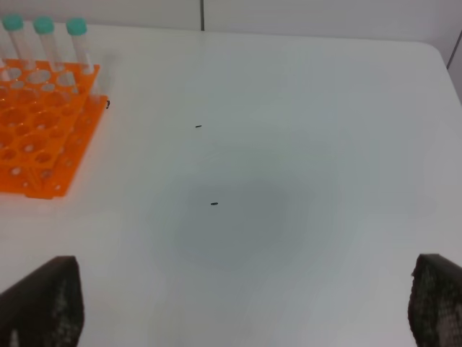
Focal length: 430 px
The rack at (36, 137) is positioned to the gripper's left.
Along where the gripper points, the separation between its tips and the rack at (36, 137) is 34 cm.
